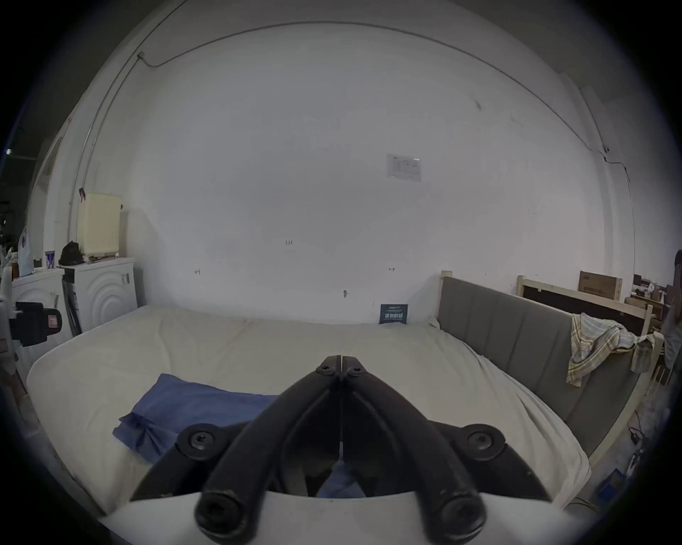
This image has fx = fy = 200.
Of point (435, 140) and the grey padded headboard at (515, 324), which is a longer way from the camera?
Point (435, 140)

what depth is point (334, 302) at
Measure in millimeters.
Roughly 1189 millimeters

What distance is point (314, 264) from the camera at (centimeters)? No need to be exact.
Roughly 116 centimeters

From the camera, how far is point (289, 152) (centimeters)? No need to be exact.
Roughly 107 centimeters

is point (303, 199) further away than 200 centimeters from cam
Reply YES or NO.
NO

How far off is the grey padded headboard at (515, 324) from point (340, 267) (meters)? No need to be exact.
Roughly 0.92 meters

